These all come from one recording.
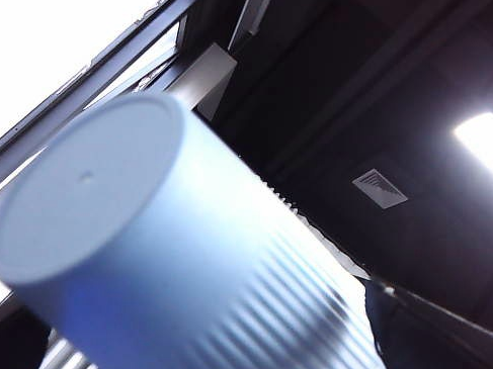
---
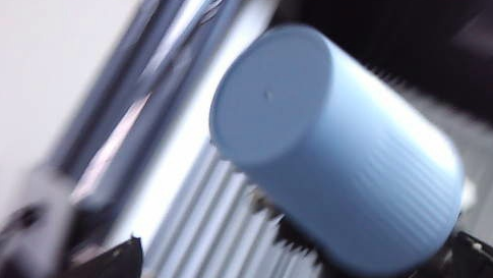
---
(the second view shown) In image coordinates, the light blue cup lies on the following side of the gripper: right.
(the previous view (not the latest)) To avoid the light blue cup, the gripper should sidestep right.
